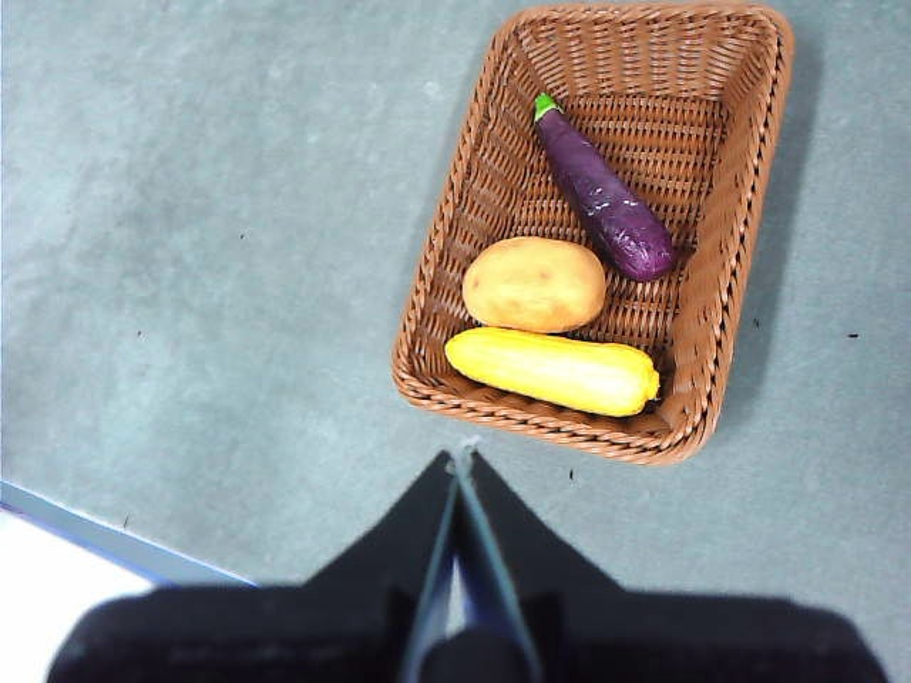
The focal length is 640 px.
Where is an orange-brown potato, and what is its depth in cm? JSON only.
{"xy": [535, 283], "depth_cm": 38.0}
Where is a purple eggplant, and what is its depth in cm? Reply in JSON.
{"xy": [605, 198], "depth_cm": 40.1}
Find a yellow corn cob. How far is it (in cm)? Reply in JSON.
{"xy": [554, 372], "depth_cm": 37.7}
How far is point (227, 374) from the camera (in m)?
0.514
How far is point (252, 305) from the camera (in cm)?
52.6
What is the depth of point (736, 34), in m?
0.404
